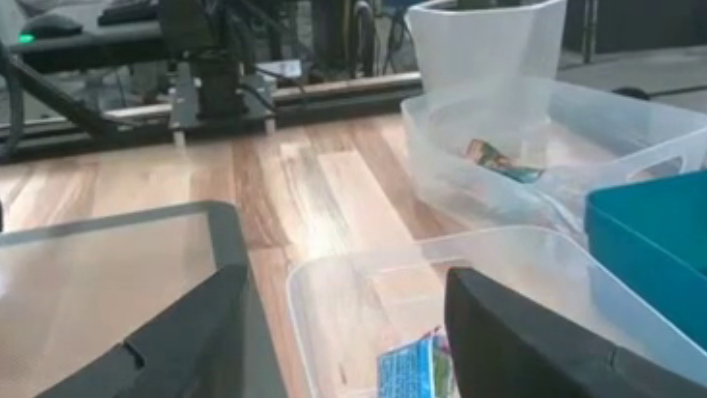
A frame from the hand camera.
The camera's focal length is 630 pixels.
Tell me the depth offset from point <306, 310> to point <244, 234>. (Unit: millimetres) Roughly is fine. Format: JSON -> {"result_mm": 99}
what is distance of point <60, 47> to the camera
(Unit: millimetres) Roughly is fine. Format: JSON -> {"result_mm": 991}
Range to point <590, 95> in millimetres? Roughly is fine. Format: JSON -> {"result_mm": 554}
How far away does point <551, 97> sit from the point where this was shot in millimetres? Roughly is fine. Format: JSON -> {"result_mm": 608}
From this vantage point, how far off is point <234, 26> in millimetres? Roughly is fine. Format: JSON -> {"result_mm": 707}
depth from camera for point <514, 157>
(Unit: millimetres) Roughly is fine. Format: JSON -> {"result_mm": 588}
